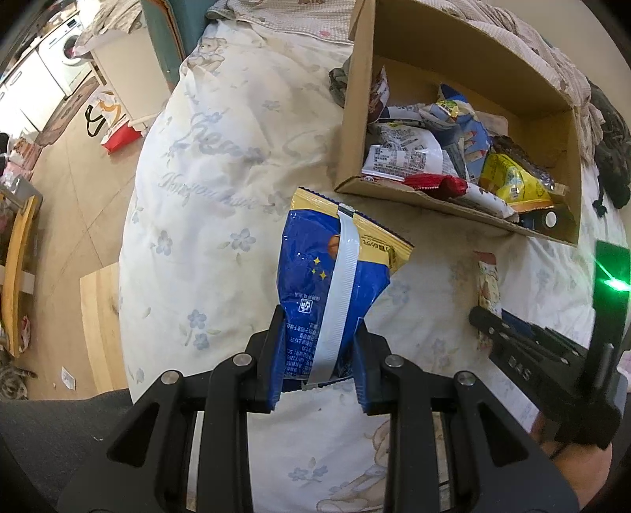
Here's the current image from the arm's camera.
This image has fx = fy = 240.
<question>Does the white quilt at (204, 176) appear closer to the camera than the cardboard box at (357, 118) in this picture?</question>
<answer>No</answer>
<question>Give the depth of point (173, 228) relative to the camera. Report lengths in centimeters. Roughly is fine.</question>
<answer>19 centimeters</answer>
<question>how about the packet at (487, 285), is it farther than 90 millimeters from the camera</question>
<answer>Yes</answer>
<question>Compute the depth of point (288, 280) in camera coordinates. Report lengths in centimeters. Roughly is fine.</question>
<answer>11 centimeters</answer>
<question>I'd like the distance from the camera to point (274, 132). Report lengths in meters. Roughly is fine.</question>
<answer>0.23 meters</answer>
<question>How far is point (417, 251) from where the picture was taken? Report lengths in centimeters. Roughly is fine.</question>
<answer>21 centimeters</answer>
